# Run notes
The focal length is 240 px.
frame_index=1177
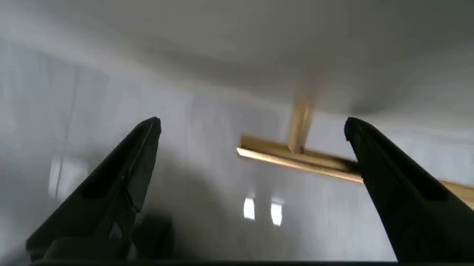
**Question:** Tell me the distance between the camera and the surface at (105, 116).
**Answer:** 0.512 meters

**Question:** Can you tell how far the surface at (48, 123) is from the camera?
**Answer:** 0.531 meters

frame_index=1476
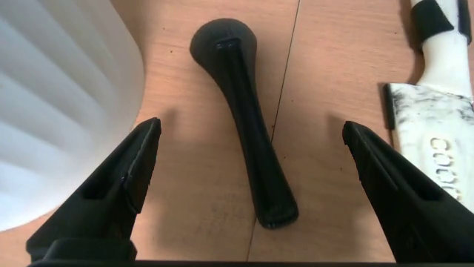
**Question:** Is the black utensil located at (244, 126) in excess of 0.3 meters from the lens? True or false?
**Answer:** false

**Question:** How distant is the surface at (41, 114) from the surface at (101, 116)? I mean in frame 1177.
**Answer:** 0.145 meters

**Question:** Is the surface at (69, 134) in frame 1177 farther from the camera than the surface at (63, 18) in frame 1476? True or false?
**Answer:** true

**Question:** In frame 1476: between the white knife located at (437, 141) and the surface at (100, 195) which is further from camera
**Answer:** the white knife located at (437, 141)

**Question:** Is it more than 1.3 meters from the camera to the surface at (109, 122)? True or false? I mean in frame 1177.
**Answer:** false

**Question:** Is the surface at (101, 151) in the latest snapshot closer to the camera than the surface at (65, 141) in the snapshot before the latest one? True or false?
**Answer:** true

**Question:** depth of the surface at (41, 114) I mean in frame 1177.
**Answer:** 0.531 meters

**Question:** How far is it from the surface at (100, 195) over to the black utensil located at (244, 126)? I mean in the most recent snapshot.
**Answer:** 0.086 meters

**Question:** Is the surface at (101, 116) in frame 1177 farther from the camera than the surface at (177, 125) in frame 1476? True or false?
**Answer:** true

